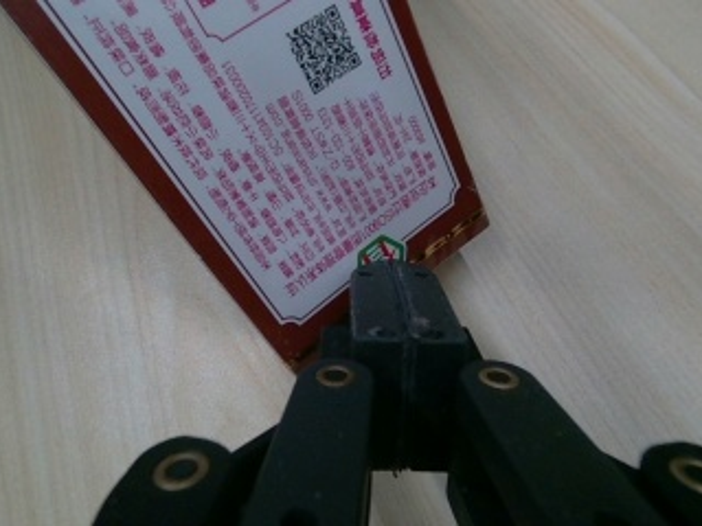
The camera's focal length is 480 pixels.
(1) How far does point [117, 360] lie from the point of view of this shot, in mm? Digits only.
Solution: 131
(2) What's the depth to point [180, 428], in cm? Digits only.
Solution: 12.2
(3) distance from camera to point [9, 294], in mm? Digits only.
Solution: 143
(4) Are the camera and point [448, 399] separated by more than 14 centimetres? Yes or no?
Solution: no
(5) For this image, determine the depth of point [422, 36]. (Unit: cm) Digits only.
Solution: 16.4
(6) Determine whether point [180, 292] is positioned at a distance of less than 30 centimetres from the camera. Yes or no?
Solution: yes
